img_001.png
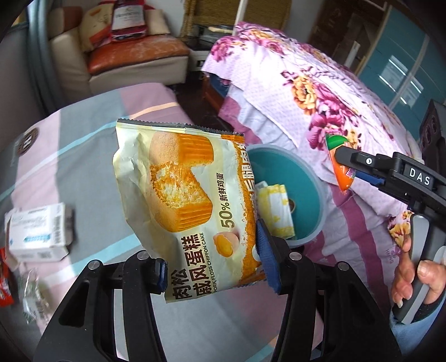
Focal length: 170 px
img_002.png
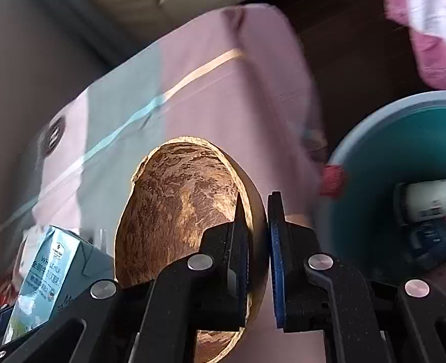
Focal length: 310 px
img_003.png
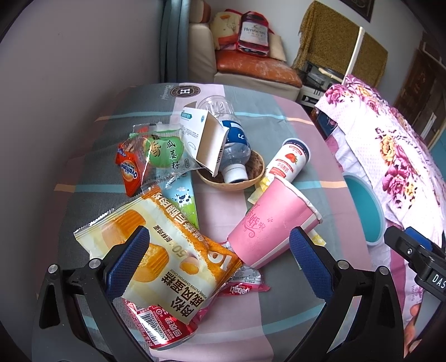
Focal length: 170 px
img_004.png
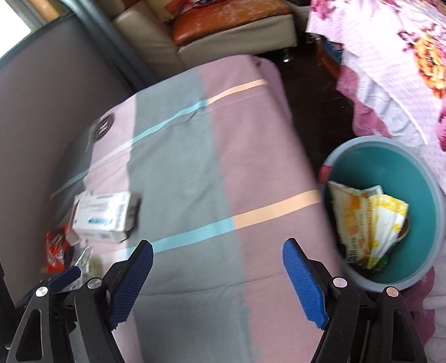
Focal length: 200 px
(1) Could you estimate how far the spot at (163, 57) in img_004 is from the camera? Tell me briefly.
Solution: 0.897 metres or so.
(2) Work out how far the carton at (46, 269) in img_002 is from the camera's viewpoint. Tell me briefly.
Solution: Its depth is about 0.177 metres.
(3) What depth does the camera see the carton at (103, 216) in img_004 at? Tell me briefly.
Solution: Roughly 0.261 metres from the viewpoint.
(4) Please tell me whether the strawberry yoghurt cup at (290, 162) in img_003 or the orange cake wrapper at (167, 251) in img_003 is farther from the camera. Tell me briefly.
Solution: The farther one is the strawberry yoghurt cup.
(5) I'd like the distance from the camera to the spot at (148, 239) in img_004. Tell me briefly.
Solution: Its depth is about 0.244 metres.
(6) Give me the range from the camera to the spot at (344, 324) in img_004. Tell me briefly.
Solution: About 0.046 metres.
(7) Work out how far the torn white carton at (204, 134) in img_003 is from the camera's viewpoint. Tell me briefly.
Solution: Its depth is about 0.188 metres.
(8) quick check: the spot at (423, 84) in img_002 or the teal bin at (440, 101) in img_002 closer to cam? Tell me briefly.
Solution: The teal bin at (440, 101) in img_002.
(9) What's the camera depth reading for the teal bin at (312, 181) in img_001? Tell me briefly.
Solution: Close to 0.367 metres.
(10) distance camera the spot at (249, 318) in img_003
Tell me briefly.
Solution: 0.153 metres or so.
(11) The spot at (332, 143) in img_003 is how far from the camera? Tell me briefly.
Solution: 0.688 metres, roughly.
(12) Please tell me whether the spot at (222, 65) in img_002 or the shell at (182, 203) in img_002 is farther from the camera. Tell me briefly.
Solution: The spot at (222, 65) in img_002, I'd say.
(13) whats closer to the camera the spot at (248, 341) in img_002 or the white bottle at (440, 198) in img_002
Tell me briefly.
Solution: The spot at (248, 341) in img_002 is closer.
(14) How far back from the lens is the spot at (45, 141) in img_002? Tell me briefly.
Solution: 0.531 metres from the camera.
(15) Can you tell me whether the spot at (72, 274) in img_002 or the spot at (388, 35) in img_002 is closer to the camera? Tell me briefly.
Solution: It's the spot at (72, 274) in img_002.
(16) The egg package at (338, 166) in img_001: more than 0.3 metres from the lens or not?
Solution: no
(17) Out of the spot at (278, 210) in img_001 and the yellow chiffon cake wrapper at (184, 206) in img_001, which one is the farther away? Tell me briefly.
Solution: My answer is the spot at (278, 210) in img_001.
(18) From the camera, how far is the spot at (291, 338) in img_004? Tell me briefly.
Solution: 0.143 metres.
